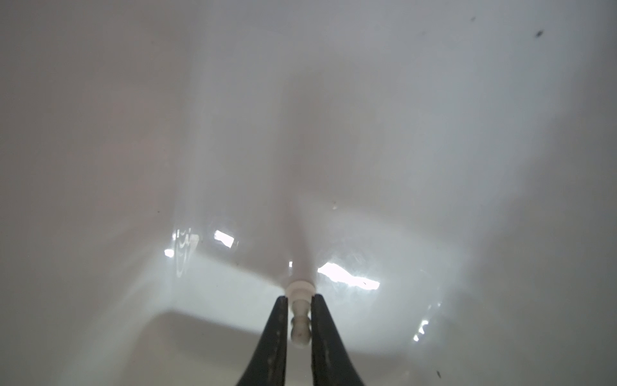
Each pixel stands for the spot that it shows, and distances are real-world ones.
From pixel 321,304 to pixel 446,243 it is 6.2 centimeters.
Pixel 435,24 has a depth from the camera of 7.4 centimeters.
From the viewpoint of this photo, pixel 190,224 is 9.6 centimeters away.
From the look of it, pixel 551,121 is 8.2 centimeters from the camera.
Pixel 318,360 lies at roughly 6.5 centimeters from the camera.
